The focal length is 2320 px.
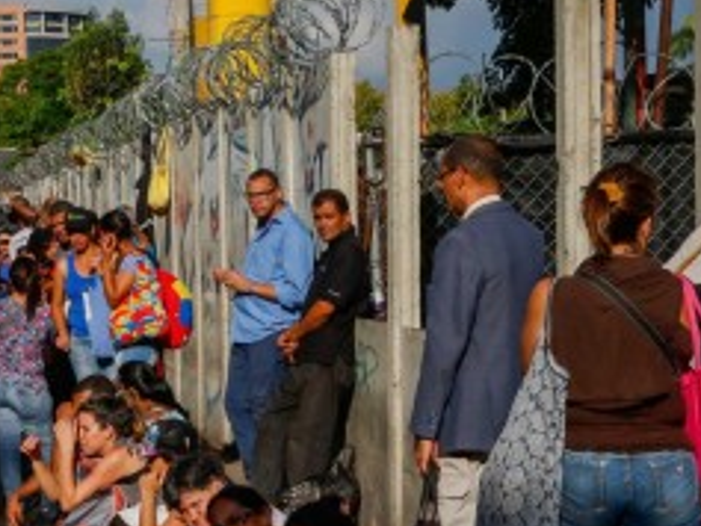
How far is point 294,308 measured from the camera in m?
12.1

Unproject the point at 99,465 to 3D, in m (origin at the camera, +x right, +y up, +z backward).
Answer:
(-1.06, -0.85, -9.75)

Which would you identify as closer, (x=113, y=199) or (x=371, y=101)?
(x=371, y=101)

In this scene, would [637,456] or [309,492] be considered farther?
[309,492]

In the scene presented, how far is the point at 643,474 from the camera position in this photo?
19.3ft

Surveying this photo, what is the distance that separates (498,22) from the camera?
2683 cm

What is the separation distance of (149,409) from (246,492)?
3.13 metres

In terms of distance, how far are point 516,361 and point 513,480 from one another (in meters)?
1.75

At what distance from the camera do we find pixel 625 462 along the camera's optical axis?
19.4ft

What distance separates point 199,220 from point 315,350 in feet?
21.7

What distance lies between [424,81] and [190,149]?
265 inches

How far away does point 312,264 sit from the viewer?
12.3 metres

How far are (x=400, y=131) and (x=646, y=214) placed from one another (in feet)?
15.7

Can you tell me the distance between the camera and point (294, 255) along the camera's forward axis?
39.7 ft

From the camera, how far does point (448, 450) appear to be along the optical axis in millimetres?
7603

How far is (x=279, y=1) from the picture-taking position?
12.5 metres

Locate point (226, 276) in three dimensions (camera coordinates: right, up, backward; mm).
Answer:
(-649, -70, -12121)

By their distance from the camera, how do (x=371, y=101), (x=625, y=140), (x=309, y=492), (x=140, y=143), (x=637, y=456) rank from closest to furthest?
(x=637, y=456) → (x=309, y=492) → (x=625, y=140) → (x=371, y=101) → (x=140, y=143)

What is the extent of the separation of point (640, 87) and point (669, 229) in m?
3.00

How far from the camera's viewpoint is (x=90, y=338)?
14.6m

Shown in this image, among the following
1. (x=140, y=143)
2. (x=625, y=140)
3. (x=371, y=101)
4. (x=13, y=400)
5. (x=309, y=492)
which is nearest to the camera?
(x=309, y=492)

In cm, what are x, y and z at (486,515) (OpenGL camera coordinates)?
(35, -65, -596)

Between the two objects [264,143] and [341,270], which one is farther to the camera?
[264,143]
